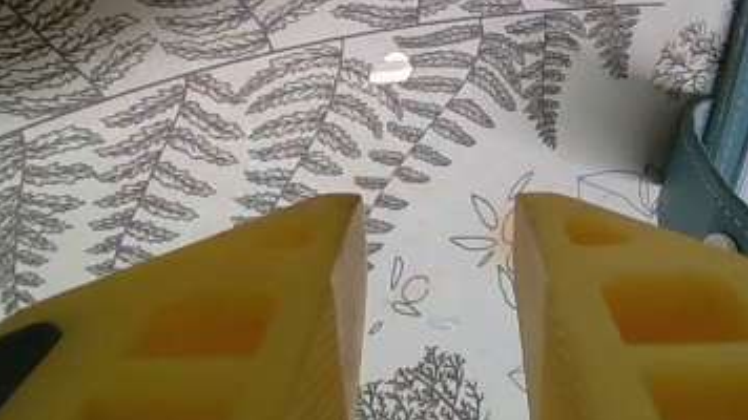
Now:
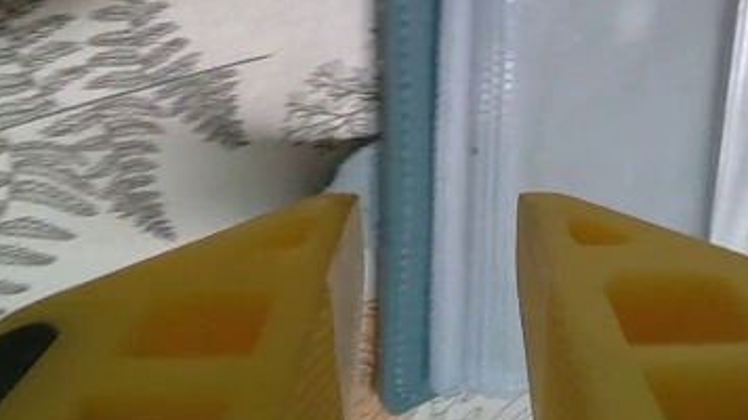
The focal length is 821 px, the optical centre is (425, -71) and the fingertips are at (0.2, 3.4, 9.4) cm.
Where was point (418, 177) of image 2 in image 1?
[738, 139]
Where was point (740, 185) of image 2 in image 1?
out of view
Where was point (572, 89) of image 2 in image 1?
out of view
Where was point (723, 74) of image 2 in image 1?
out of view
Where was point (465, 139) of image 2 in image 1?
out of view
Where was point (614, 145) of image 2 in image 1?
out of view
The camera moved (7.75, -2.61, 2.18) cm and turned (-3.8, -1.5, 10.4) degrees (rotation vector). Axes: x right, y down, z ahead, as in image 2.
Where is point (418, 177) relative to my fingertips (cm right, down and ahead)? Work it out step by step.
Same point in image 1: (738, 139)
Lens distortion: small
Without the rotation = (738, 139) rotated by (3.8, 1.5, -10.4) degrees = (787, 23)
Parallax in x = 787 - 418 = 369 px
Pixels from centre = 787 - 425 = 362 px
Depth = (focal length * move right - pixels from centre * move ahead) / parallax = (821 * 7.75 - 362 * 2.18) / 369 = (6362.75 - 789.16) / 369 = 5573.59 / 369 = 15.1 cm
Right of the camera = (x - centre x) * depth / focal length = (418 - 425) * 15.1 / 821 = -0.1 cm
Down from the camera = (y - centre y) * depth / focal length = (177 - (-71)) * 15.1 / 821 = 4.6 cm
From the fingertips = (right, down, depth) - fingertips = (-0.1, 4.6, 15.1) - (0.2, 3.4, 9.4) = (-0.3, 1.2, 5.7) cm
Between the fingers? no
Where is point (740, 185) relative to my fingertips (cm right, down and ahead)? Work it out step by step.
Same point in image 1: out of view, so can't triangulate
Depth: about 19.0 cm
Right of the camera = (x - centre x) * depth / focal length = (740 - 425) * 19.0 / 821 = 7.3 cm
Down from the camera = (y - centre y) * depth / focal length = (185 - (-71)) * 19.0 / 821 = 5.9 cm
From the fingertips = (right, down, depth) - fingertips = (7.3, 5.9, 19.0) - (0.2, 3.4, 9.4) = (7.1, 2.5, 9.6) cm
Between the fingers? no
